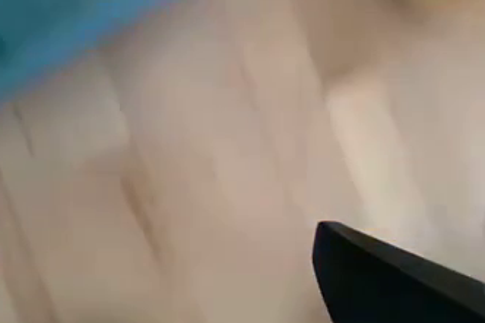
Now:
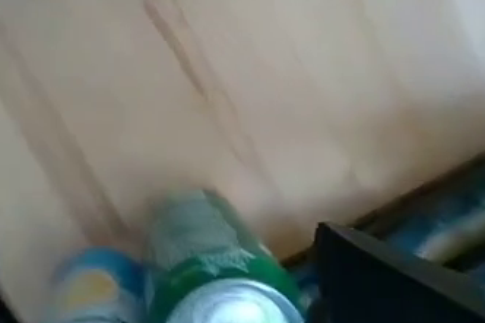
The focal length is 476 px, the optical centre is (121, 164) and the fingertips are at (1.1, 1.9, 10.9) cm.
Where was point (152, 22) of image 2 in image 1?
[125, 196]
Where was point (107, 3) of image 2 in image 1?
[92, 175]
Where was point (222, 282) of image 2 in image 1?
out of view
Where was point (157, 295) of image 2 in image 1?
out of view
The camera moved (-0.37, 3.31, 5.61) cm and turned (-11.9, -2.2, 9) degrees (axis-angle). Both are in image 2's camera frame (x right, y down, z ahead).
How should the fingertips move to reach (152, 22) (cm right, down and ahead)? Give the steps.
Match in image 1: (125, 196)
Lens distortion: small
Corrected for the turn = (125, 196) rotated by (11.9, 2.2, -9) degrees = (141, 95)
Disparity in y = 95 - 22 = 73 px
Pixels from centre = 95 - 164 = -69 px
Depth = (focal length × move down - pixels from centre × move ahead) / disparity = (476 × 3.31 - (-69) × 5.61) / 73 = (1575.56 - (-387.09)) / 73 = 1962.65 / 73 = 26.9 cm
Right of the camera = (x - centre x) × depth / focal length = (152 - 121) × 26.9 / 476 = 1.8 cm
Down from the camera = (y - centre y) × depth / focal length = (22 - 164) × 26.9 / 476 = -8.0 cm
Offset = (right, down, depth) - fingertips = (1.8, -8.0, 26.9) - (1.1, 1.9, 10.9) = (0.7, -9.9, 16.0) cm
Between the fingers? no
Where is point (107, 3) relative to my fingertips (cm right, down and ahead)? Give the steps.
Match in image 1: (92, 175)
Lens distortion: small
Corrected for the turn = (92, 175) rotated by (11.9, 2.2, -9) degrees = (104, 79)
Disparity in y = 79 - 3 = 76 px
Pixels from centre = 79 - 164 = -85 px
Depth = (focal length × move down - pixels from centre × move ahead) / disparity = (476 × 3.31 - (-85) × 5.61) / 76 = (1575.56 - (-476.85)) / 76 = 2052.41 / 76 = 27.0 cm
Right of the camera = (x - centre x) × depth / focal length = (107 - 121) × 27.0 / 476 = -0.8 cm
Down from the camera = (y - centre y) × depth / focal length = (3 - 164) × 27.0 / 476 = -9.1 cm
Offset = (right, down, depth) - fingertips = (-0.8, -9.1, 27.0) - (1.1, 1.9, 10.9) = (-1.9, -11.0, 16.1) cm
Between the fingers? no
